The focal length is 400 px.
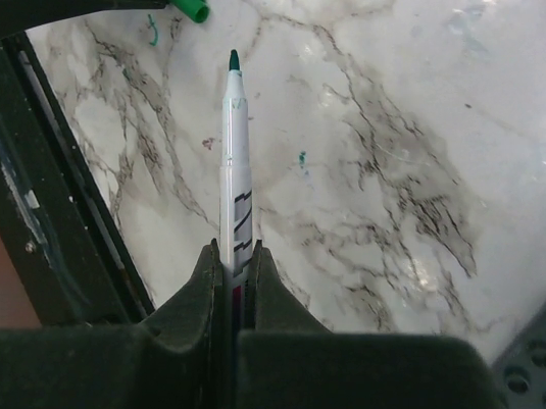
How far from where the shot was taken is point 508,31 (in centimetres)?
15.7

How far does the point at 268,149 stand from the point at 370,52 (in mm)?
70

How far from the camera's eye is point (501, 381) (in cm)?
17.9

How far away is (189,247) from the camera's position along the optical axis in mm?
261

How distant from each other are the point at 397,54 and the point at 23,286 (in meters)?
0.377

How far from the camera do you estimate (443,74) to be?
17.1 centimetres

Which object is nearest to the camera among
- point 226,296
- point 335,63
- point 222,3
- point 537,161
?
point 226,296

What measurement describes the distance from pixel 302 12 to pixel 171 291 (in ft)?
0.639

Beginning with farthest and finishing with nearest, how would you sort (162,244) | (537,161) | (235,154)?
(162,244) > (537,161) > (235,154)

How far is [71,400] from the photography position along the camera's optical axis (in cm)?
3.1

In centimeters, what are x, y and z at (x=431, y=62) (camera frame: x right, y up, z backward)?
(6.7, 6.0, -17.2)

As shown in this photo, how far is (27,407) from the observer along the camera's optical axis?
0.099ft

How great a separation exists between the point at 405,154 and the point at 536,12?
0.070 meters

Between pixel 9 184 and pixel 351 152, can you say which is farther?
pixel 9 184

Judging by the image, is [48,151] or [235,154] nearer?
[235,154]

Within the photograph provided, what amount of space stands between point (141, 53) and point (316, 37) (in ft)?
0.384

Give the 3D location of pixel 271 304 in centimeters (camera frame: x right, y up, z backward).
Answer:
(0.0, -2.3, -9.0)

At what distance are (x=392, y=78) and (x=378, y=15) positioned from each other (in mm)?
28

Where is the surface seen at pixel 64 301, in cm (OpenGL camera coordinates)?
(-18.1, -8.4, -34.1)

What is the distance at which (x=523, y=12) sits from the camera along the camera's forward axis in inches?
6.05

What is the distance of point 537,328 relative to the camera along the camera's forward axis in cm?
17.0

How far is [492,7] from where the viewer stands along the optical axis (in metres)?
0.158

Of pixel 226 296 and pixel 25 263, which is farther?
pixel 25 263
